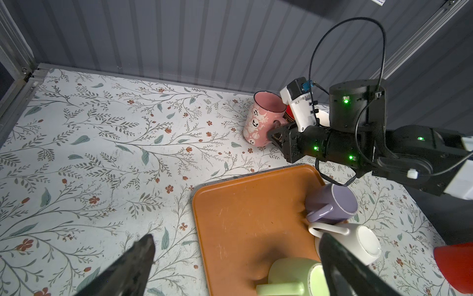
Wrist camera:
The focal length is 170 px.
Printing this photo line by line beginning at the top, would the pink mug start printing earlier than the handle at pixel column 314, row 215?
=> yes
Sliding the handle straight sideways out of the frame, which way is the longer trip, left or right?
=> left
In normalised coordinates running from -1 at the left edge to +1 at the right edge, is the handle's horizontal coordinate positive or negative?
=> positive
